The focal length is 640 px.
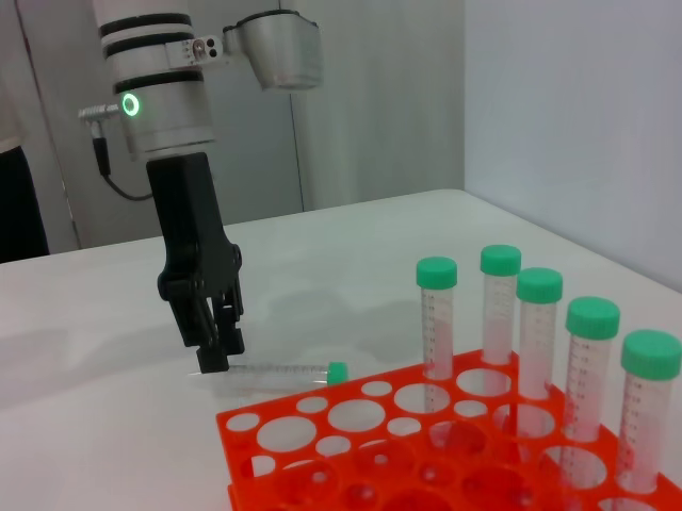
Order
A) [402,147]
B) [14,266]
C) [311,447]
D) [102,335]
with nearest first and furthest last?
[311,447], [102,335], [14,266], [402,147]

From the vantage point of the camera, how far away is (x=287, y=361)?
49.6cm

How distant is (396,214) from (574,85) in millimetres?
264

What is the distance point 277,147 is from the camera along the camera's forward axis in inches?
75.56

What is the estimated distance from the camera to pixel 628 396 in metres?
0.26

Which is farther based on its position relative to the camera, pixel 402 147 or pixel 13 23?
pixel 13 23

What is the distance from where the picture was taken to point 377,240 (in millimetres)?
730

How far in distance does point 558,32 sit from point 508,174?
0.590ft

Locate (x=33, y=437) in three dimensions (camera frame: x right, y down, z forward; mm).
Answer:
(-205, 117, 424)

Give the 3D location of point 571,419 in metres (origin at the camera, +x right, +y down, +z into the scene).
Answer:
(0.104, 0.076, 0.303)

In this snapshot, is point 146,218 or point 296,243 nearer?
point 296,243

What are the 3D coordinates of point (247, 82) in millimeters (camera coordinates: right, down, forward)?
(-285, -498, 1843)

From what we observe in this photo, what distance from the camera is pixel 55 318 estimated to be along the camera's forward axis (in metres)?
0.59

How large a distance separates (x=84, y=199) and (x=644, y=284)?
1.69 metres

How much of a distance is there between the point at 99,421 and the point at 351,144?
3.689 feet

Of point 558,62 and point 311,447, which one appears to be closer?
point 311,447

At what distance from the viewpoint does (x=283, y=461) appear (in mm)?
308

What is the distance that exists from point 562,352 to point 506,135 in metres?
0.36

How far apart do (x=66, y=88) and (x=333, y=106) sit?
769mm

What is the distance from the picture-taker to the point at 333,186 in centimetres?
167.7

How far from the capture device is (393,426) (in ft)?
1.17

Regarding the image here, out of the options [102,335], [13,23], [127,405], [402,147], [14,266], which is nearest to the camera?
[127,405]

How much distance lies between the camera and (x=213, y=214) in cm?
41.2
